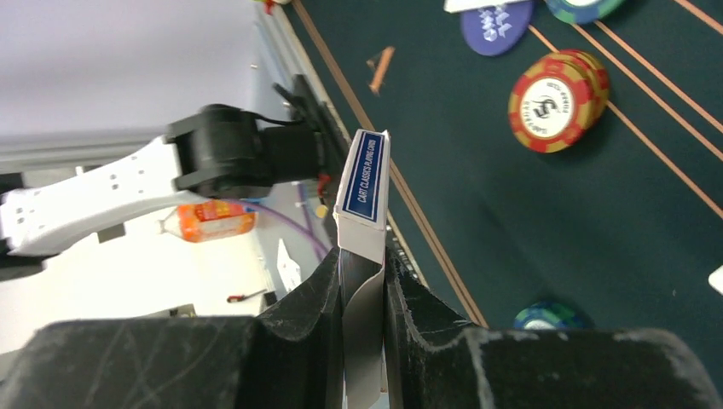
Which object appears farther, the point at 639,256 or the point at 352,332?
the point at 639,256

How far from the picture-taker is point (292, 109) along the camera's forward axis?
0.46m

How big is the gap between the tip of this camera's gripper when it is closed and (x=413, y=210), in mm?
161

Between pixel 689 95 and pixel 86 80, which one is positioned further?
pixel 86 80

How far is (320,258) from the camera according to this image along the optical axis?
50.6cm

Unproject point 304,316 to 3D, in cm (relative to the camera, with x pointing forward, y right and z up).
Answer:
(8.0, -1.4, -2.3)

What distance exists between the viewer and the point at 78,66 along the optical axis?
0.52m

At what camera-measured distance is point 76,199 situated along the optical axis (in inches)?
14.02

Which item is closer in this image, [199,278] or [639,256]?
[639,256]

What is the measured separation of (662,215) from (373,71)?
0.24 metres

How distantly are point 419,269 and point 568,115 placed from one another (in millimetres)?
184

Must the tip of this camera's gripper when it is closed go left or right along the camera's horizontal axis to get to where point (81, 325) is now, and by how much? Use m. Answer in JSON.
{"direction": "left", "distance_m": 0.026}

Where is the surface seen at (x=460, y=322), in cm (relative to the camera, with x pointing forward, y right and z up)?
(7.9, 2.0, -2.4)

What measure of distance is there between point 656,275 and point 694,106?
68 millimetres

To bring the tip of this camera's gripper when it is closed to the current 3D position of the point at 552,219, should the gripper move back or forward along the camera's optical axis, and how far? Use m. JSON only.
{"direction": "forward", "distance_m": 0.044}

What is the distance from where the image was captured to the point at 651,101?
144 mm

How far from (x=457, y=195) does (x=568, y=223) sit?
0.266ft

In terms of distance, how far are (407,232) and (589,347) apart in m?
0.28

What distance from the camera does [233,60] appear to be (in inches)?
24.30

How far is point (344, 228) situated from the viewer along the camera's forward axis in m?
0.12

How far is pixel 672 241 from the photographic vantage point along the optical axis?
14.7 centimetres

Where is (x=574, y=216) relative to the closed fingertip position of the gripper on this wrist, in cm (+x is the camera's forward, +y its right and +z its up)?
(3.3, 10.3, 2.3)

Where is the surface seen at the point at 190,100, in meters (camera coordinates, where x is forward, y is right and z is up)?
(0.640, -0.309, 0.189)

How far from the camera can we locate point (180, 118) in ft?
2.14

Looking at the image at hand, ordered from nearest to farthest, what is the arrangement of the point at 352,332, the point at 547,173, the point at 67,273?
the point at 352,332 → the point at 547,173 → the point at 67,273

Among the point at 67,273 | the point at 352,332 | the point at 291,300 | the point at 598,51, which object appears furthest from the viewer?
the point at 67,273

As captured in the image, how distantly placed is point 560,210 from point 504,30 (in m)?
0.10
